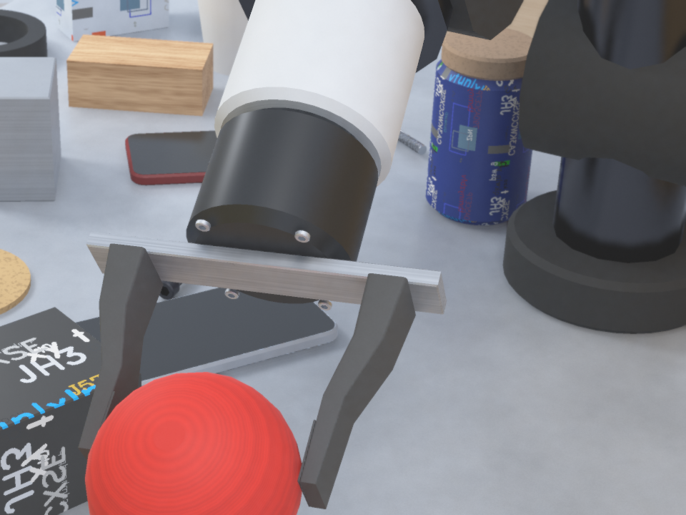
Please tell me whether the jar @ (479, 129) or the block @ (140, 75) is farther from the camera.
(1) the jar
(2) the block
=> 2
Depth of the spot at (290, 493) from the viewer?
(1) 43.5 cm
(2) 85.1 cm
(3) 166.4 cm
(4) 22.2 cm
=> 1
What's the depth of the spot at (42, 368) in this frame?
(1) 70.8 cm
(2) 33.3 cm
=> 1
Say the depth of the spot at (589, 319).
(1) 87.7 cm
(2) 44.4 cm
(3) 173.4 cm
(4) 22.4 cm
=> 1
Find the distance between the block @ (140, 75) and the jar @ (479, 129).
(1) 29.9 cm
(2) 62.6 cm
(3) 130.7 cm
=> 1
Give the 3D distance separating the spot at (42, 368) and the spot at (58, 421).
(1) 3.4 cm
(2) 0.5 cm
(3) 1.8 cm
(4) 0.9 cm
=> 1
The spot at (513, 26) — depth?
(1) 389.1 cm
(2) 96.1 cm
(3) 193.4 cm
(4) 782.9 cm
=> 1
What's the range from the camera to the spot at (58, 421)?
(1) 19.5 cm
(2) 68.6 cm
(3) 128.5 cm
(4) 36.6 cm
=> 2
